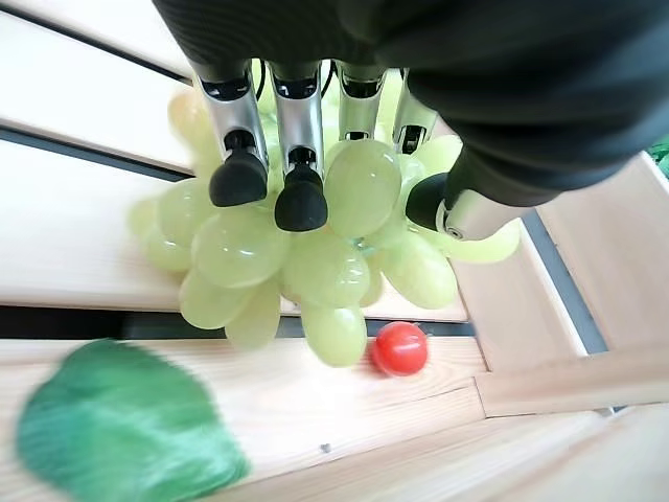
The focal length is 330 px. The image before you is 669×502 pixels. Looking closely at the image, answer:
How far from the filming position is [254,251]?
0.11 meters

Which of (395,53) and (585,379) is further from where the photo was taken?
(585,379)

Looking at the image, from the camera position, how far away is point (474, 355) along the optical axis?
279 mm

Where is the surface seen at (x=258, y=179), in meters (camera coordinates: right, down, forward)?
(-0.026, -0.029, 0.104)

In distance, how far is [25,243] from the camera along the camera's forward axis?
0.444ft

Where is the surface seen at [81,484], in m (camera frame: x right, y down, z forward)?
(-0.090, 0.074, 0.112)

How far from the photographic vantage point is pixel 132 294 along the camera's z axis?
5.79 inches

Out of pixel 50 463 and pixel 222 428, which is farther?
pixel 222 428

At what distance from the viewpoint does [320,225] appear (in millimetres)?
102

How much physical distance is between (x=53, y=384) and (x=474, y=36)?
0.17 meters

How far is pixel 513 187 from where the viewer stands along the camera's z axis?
7.0 cm

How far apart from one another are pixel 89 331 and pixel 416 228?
14.9 centimetres

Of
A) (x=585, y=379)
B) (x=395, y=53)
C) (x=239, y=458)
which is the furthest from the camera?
(x=585, y=379)

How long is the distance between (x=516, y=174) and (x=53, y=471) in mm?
168

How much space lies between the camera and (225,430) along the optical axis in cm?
14.5

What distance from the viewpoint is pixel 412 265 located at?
13.7 centimetres

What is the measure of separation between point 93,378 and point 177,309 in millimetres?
41

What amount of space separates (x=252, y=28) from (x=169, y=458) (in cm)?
14.1

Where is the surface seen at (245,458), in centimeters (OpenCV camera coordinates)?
(-4.3, 8.5, 14.7)

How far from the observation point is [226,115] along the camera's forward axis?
0.343ft

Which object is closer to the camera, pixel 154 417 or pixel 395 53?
pixel 395 53

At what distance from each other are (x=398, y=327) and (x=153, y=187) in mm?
167

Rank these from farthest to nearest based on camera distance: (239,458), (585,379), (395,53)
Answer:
(585,379)
(239,458)
(395,53)
